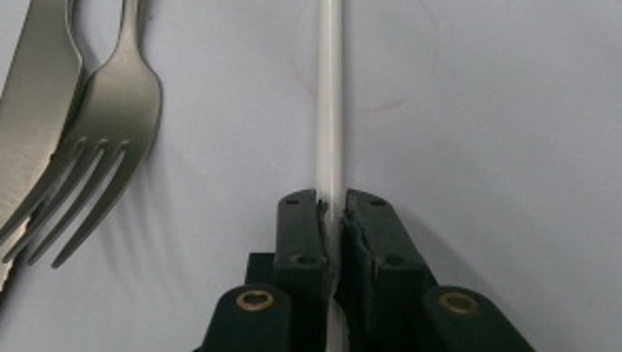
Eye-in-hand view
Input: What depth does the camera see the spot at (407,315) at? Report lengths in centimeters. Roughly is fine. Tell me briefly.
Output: The spot at (407,315) is at a depth of 7 centimetres.
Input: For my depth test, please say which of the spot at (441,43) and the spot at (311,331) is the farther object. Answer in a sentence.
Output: Of the spot at (441,43) and the spot at (311,331), the camera is farther from the spot at (441,43).
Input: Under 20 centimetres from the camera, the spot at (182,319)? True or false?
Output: true
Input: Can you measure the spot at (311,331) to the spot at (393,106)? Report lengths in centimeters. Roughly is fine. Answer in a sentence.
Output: Going straight from the spot at (311,331) to the spot at (393,106) covers 6 centimetres.
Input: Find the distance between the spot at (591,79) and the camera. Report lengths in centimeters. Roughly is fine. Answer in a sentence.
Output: The distance from the camera to the spot at (591,79) is 11 centimetres.
